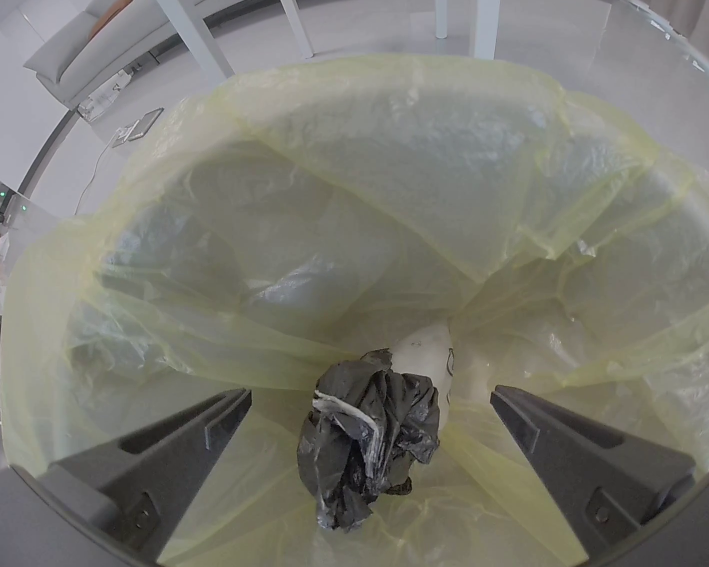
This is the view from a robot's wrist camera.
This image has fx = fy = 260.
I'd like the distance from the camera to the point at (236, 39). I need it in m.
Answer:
0.78 m
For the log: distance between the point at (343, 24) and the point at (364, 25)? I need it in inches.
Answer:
3 in
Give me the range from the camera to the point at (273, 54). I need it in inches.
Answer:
24 in
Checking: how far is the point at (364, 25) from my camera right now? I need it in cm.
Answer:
55 cm
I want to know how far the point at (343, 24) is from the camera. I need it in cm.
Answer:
58 cm
